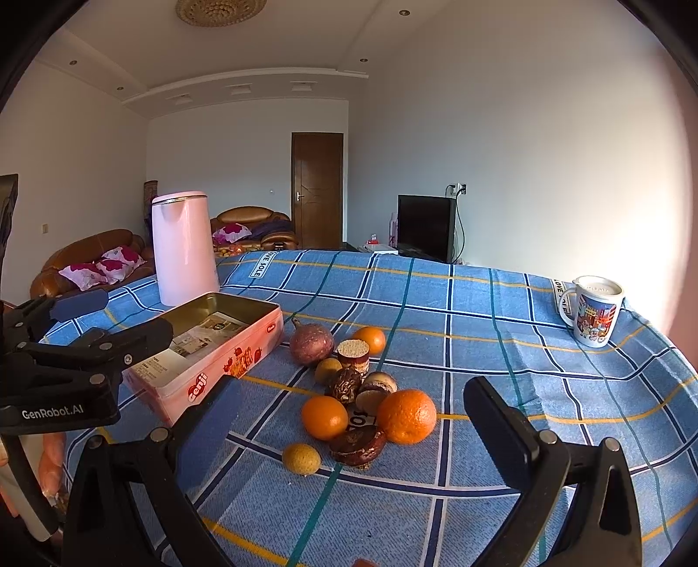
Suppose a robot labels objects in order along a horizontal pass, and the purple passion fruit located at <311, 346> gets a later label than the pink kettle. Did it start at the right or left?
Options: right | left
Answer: left
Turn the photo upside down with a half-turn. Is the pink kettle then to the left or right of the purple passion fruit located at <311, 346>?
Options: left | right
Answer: right
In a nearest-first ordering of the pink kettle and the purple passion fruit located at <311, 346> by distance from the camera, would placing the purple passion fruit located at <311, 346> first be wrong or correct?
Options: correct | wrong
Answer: correct
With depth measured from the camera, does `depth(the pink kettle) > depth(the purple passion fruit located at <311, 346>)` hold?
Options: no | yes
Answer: yes
